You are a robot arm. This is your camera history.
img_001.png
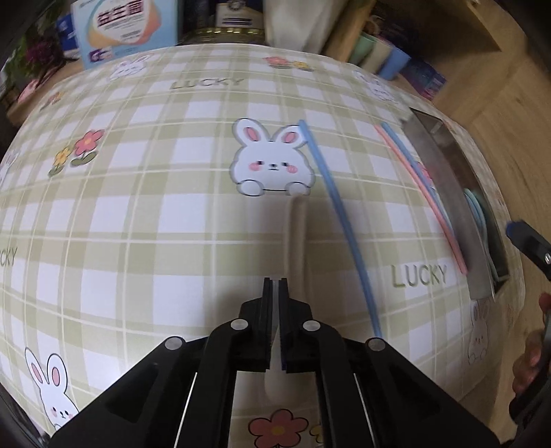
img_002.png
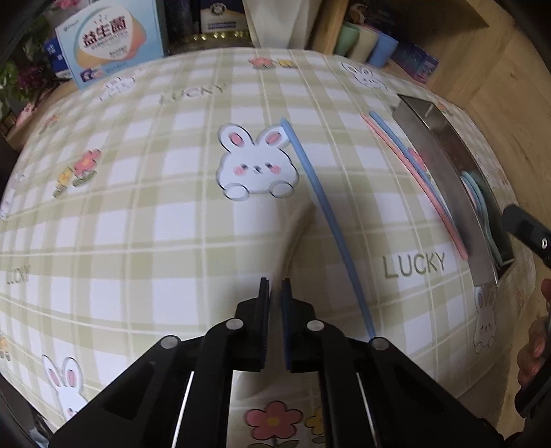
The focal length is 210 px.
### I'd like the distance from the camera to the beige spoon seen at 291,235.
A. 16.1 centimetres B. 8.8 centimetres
A. 16.1 centimetres

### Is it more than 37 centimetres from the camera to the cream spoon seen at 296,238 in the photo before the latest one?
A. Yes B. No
B. No

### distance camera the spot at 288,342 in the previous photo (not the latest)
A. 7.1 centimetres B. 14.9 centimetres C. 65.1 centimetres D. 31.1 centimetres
A. 7.1 centimetres

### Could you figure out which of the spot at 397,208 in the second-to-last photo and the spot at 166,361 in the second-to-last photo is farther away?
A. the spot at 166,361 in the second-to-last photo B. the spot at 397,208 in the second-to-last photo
B. the spot at 397,208 in the second-to-last photo

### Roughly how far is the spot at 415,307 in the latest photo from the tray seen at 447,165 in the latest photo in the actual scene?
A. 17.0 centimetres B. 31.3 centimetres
A. 17.0 centimetres

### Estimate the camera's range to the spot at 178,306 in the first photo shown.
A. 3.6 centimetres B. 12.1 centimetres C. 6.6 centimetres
B. 12.1 centimetres

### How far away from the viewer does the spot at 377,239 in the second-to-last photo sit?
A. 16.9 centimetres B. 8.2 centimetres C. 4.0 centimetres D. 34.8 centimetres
A. 16.9 centimetres

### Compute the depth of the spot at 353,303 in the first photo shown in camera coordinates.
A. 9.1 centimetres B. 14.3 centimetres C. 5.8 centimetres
B. 14.3 centimetres

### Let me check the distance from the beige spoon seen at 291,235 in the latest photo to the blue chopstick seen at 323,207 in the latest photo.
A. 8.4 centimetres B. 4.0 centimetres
B. 4.0 centimetres

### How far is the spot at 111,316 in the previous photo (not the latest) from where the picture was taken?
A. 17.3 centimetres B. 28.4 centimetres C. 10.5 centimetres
C. 10.5 centimetres

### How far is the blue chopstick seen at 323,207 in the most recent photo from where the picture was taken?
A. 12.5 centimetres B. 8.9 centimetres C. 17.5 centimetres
C. 17.5 centimetres

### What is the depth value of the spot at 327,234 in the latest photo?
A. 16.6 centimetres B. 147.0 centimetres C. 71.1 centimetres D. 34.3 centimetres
A. 16.6 centimetres

